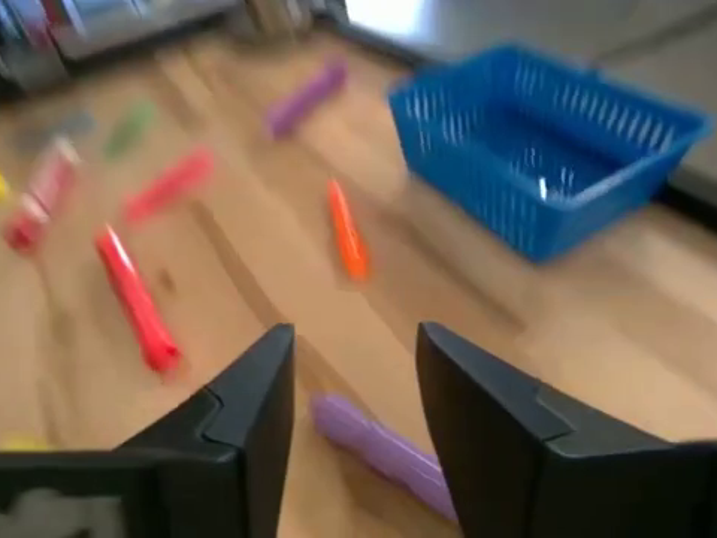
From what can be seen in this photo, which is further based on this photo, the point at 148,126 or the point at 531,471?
the point at 148,126

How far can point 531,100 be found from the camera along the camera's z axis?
34.9cm

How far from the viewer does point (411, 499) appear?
0.202 m

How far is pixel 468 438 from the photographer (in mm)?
83

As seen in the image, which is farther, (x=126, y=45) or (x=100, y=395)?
(x=126, y=45)

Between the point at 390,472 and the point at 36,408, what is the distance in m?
0.187

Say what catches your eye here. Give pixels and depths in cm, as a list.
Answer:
- orange marker (348, 238): 30.1 cm
- purple marker (384, 447): 21.0 cm

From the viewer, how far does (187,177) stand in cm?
37.2

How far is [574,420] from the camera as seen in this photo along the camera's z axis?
0.068 meters

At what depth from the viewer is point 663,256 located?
281 mm

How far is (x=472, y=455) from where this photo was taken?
0.265 feet

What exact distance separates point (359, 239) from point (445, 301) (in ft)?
0.228

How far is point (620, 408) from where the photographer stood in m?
0.223

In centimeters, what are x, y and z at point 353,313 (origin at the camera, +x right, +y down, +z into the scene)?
(-0.4, 2.4, 27.1)

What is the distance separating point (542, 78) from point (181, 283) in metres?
0.274

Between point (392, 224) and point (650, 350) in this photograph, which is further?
point (392, 224)

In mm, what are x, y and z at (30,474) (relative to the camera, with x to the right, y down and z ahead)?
(-23, 15, 32)

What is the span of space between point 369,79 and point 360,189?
164mm
